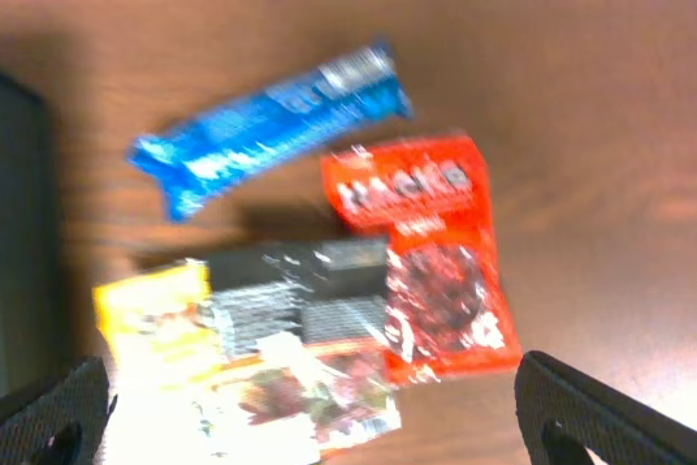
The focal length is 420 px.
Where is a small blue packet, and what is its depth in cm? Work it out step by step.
Position in the image: (281, 121)
Opposite edges: (159, 180), (399, 84)
Span in pixels = sqrt((399 - 159)**2 + (180 - 84)**2) = 258 px
True span ~ 16.6 cm
Depth = focal length * true span / span in pixels = 420 * 16.6 / 258 = 27.0 cm
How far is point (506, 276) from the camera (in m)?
0.318
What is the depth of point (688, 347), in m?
0.338
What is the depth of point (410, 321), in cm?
27.6
